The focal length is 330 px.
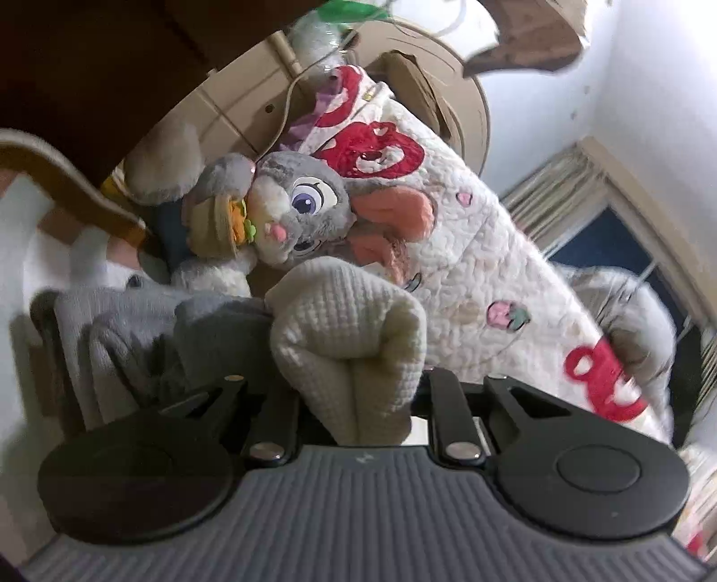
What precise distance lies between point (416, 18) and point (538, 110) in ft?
4.315

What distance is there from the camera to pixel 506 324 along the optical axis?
1.739 ft

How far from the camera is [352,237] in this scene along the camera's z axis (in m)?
0.558

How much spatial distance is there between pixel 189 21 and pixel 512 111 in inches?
74.45

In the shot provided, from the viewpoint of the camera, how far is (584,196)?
2.176 metres

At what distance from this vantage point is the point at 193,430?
0.211ft

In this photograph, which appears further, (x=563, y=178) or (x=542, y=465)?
(x=563, y=178)

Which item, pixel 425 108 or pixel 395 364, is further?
pixel 425 108

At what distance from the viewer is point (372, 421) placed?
94mm

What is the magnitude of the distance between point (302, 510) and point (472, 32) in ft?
4.646

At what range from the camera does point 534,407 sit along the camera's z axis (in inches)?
3.17

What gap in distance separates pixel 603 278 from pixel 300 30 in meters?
0.827

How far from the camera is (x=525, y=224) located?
2.234 metres

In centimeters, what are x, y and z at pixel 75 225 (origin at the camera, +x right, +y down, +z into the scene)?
(-32.8, -6.3, 27.5)

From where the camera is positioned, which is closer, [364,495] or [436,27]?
[364,495]

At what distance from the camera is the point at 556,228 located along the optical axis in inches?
86.26

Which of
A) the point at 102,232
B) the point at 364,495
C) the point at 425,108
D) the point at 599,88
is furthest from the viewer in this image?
the point at 599,88

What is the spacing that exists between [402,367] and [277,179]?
0.452 m

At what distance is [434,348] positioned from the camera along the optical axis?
533mm

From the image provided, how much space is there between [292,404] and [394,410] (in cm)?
3.0

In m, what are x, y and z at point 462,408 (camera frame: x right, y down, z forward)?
(0.026, 0.033, 0.080)

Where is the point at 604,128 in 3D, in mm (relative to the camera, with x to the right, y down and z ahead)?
(2092, -1307, 2089)

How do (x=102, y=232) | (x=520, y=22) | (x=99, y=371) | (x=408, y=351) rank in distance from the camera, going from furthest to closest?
(x=102, y=232) > (x=520, y=22) > (x=99, y=371) > (x=408, y=351)
